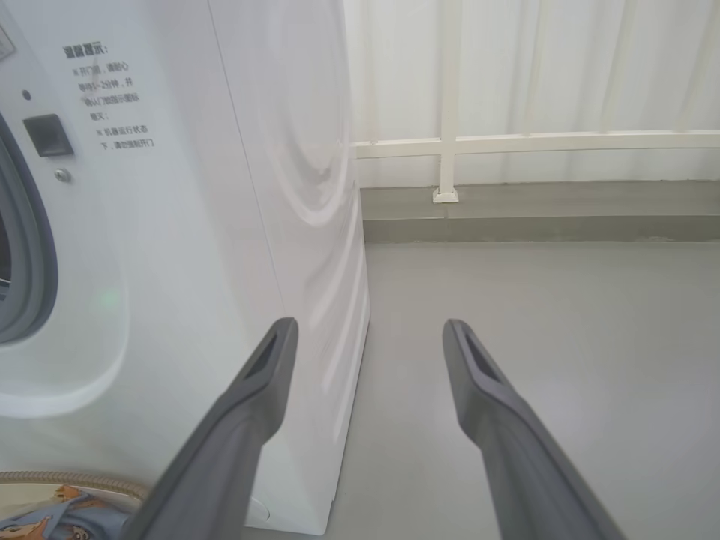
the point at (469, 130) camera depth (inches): 43.9
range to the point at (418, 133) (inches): 44.5
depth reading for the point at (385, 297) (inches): 33.5
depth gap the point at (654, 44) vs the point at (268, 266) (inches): 26.0
